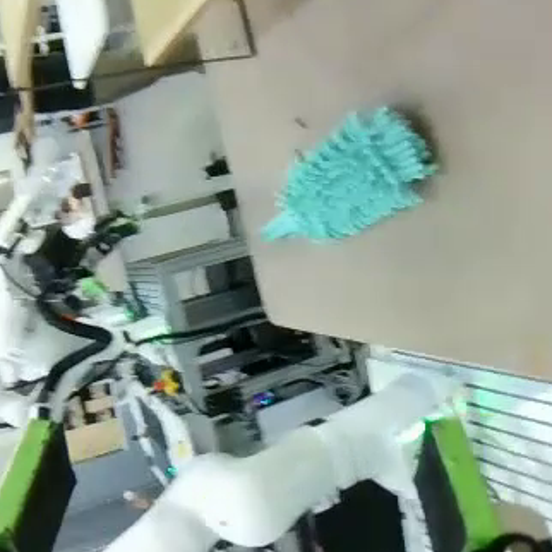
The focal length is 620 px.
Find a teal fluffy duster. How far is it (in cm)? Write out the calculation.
Pixel: (357, 179)
Opposite edges: (322, 143), (363, 228)
Size in the image = sqrt((363 - 322)^2 + (228 - 143)^2) = 94 px
True size: about 10.6 cm
Depth = focal length * true size / size in the image = 620 * 10.6 / 94 = 69.9 cm
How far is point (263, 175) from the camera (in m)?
0.931
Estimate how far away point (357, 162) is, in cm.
62.9
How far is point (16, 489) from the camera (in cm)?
10.7
